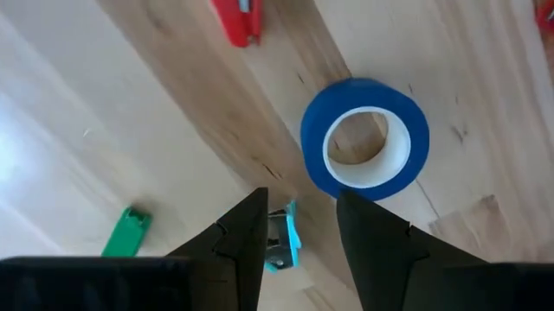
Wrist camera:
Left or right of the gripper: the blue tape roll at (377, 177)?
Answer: right
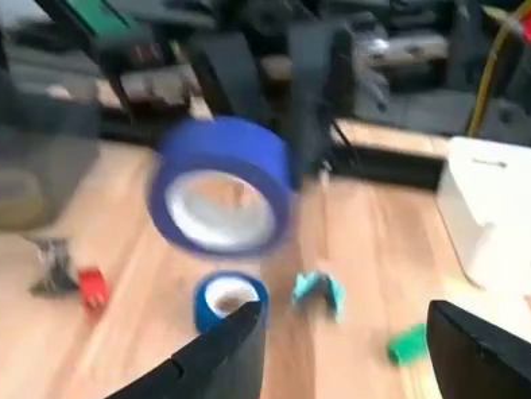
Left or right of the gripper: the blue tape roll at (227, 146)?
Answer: left
